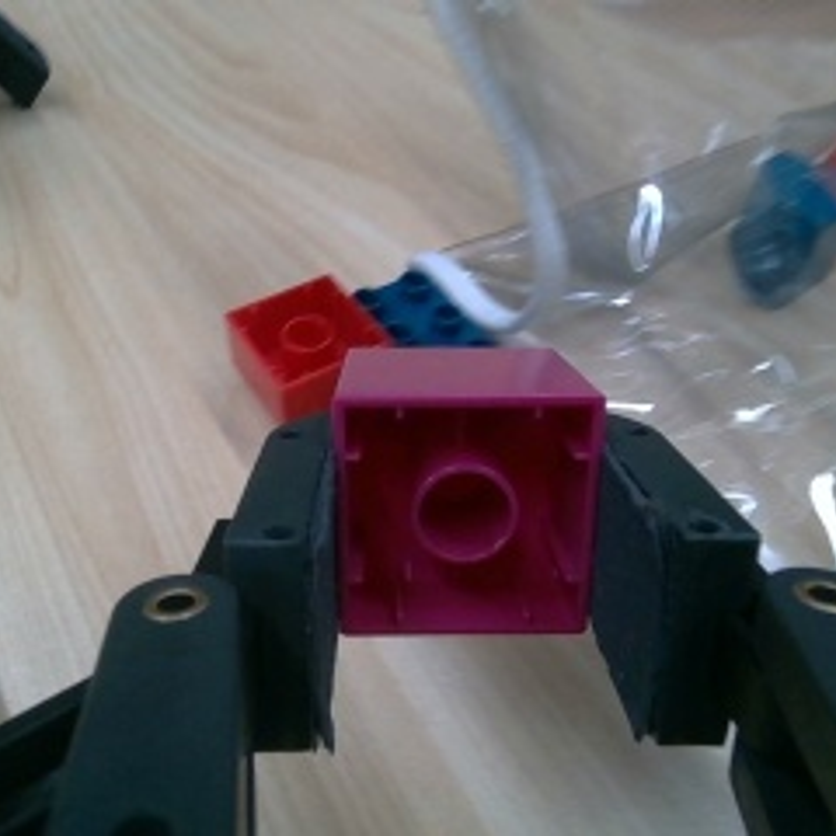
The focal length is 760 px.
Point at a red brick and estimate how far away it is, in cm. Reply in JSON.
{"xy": [301, 343], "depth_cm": 19.8}
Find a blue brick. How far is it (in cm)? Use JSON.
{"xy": [426, 311], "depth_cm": 21.6}
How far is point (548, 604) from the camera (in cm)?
9.5
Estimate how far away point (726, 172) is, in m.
0.276
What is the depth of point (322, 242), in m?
0.252
